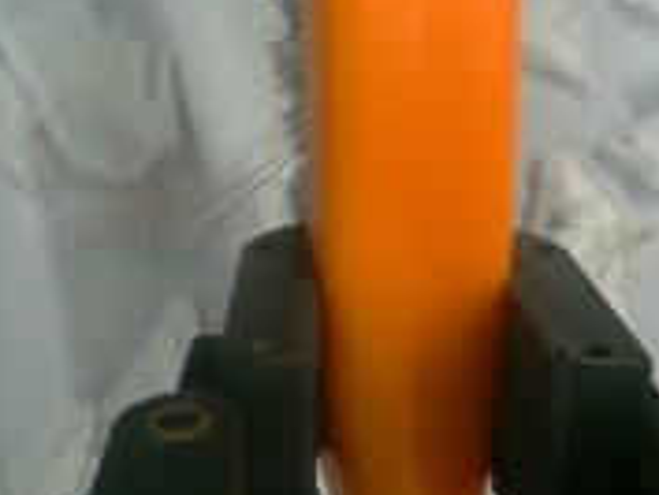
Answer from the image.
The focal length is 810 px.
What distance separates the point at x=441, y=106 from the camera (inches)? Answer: Depth: 3.3 in.
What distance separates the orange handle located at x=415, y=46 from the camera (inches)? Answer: Depth: 3.3 in.
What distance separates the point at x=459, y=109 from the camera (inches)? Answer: Depth: 3.3 in.
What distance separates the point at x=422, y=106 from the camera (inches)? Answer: Depth: 3.3 in.
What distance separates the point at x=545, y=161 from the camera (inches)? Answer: Depth: 9.2 in.
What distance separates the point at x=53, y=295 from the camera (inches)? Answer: Depth: 7.8 in.
